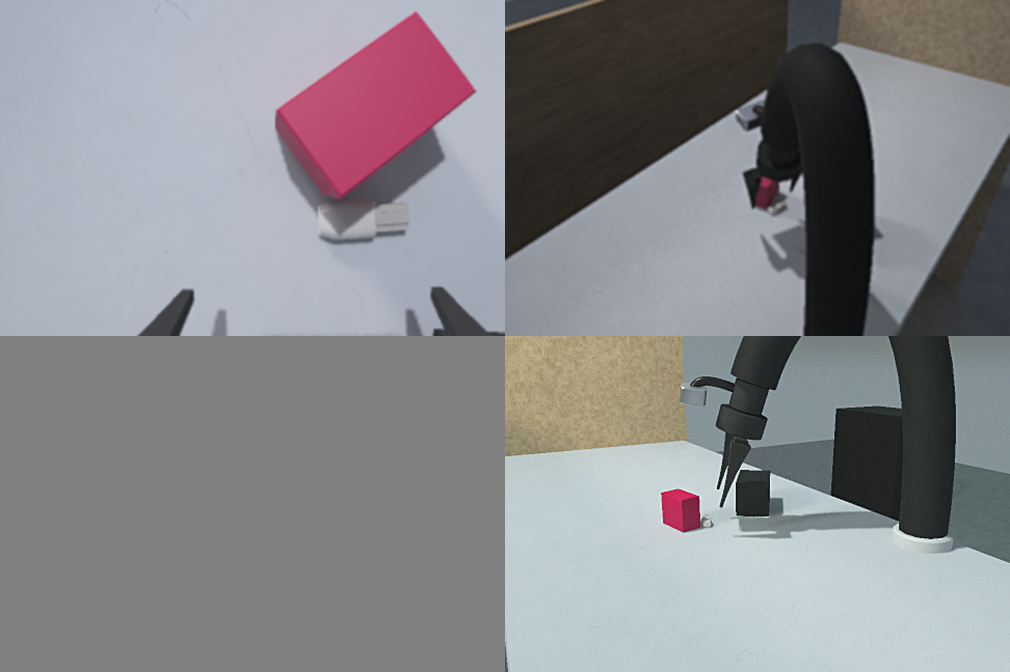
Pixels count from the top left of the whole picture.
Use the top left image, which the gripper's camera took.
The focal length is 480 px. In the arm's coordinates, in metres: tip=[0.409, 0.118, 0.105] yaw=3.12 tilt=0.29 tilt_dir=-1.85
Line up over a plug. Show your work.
Plug: pixel (360, 218)
Going straight down, the gripper lands at: (302, 267)
Gap right in the image ≈ 0.024 m
Gap up in the image ≈ 0.022 m
Image right, in the arm's axes = (cos(yaw), sin(yaw)) = (cos(3.12), sin(3.12)) = (-1.000, 0.022)
Image up, in the arm's axes = (-sin(yaw), cos(yaw)) = (-0.022, -1.000)
Move = gap right · image right + gap up · image up = 0.024 · (-1.000, 0.022) + 0.022 · (-0.022, -1.000) = (-0.024, -0.021) m
Target = tip + move = (0.409, 0.118) + (-0.024, -0.021) = (0.385, 0.097) m
Distance to move = √((-0.024)² + (-0.021)²) = 0.032 m
Lined up before moving (within 0.02 m)? 0.032 ≥ 0.02, so no
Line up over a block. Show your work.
Block: pixel (372, 106)
Going straight down, the gripper lands at: (302, 267)
Gap right in the image ≈ 0.021 m
Gap up in the image ≈ 0.062 m
Image right, in the arm's axes = (cos(yaw), sin(yaw)) = (cos(3.12), sin(3.12)) = (-1.000, 0.022)
Image up, in the arm's axes = (-sin(yaw), cos(yaw)) = (-0.022, -1.000)
Move = gap right · image right + gap up · image up = 0.021 · (-1.000, 0.022) + 0.062 · (-0.022, -1.000) = (-0.022, -0.062) m
Target = tip + move = (0.409, 0.118) + (-0.022, -0.062) = (0.387, 0.056) m
Distance to move = √((-0.022)² + (-0.062)²) = 0.066 m
Lined up before moving (within 0.02 m)? 0.066 ≥ 0.02, so no
